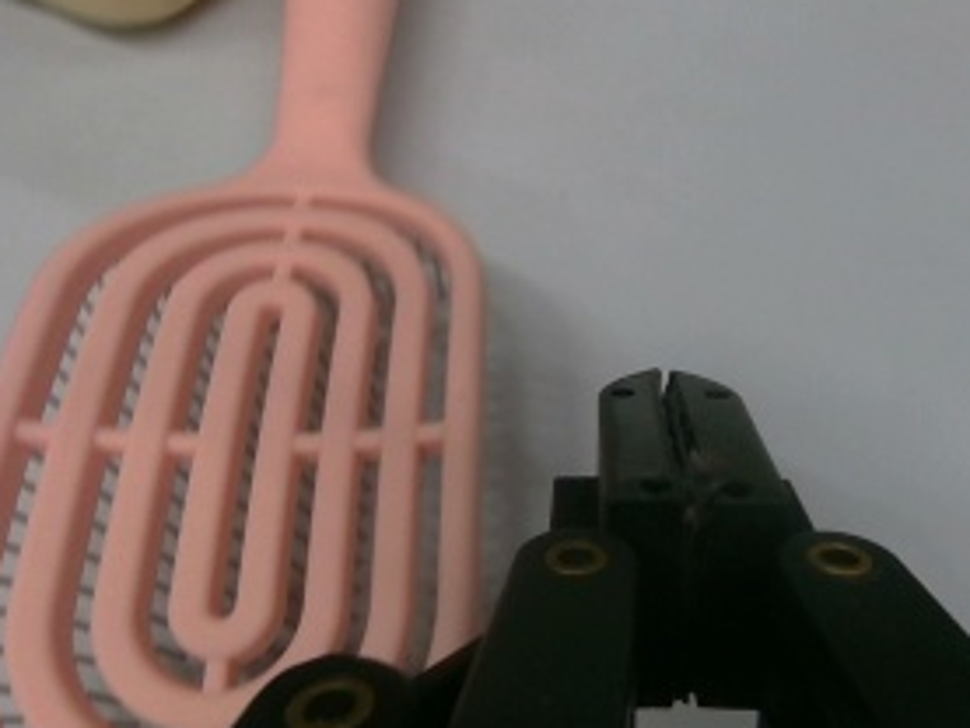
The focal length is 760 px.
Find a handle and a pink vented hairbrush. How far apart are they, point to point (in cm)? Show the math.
Handle: at (337, 22), depth ≈ 16.7 cm
Pink vented hairbrush: at (215, 516), depth ≈ 11.2 cm
Difference in the image plane ≈ 10.0 cm
Depth difference = 16.7 - 11.2 = 5.5 cm
Total distance = √(difference in the image plane² + depth difference²) = √(10.0² + 5.5²) = 11.4 cm
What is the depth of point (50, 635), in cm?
10.3
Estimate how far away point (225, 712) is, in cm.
10.2
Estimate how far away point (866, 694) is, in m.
0.06
